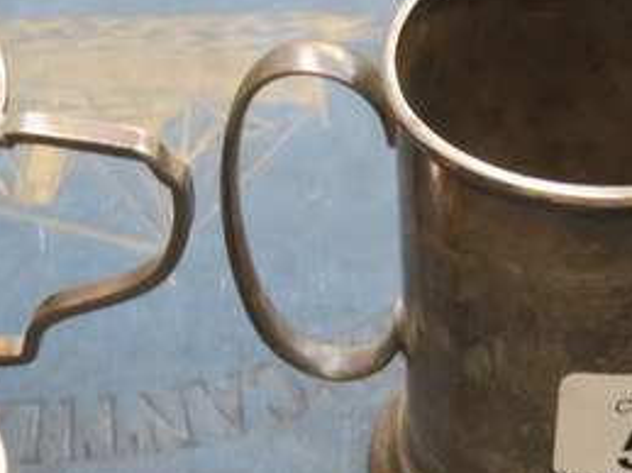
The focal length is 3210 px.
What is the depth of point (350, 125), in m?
0.534
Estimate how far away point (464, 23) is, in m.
0.458
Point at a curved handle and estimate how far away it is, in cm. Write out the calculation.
Position in the image: (237, 227)
Edge pixels: (291, 45), (308, 374)
Apparent span = √((308 - 291)² + (374 - 45)²) = 329 px
True span ≈ 4.7 cm
Depth = focal length · true span / apparent span = 3210 · 4.7 / 329 = 45.9 cm
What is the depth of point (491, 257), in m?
0.425
